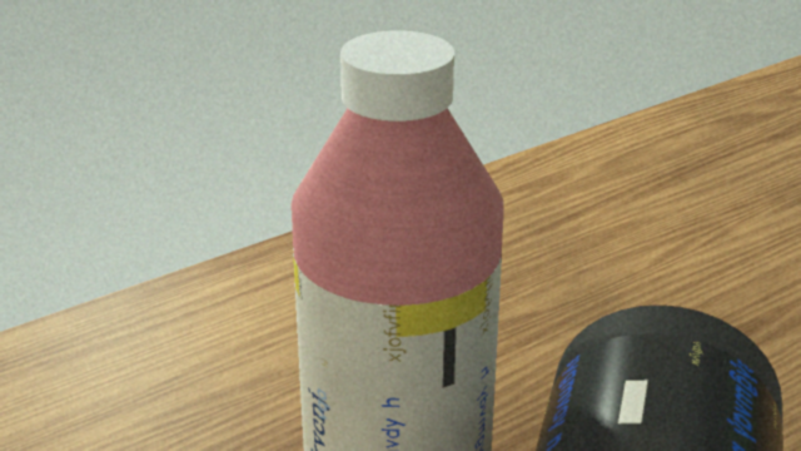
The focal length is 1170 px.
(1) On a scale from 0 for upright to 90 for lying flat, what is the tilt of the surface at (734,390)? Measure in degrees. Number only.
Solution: 60
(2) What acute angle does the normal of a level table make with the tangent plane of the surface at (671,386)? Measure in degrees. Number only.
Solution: 89
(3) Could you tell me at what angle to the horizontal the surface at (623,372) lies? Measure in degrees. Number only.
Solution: 23
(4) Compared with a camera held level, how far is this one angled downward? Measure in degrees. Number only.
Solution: 31
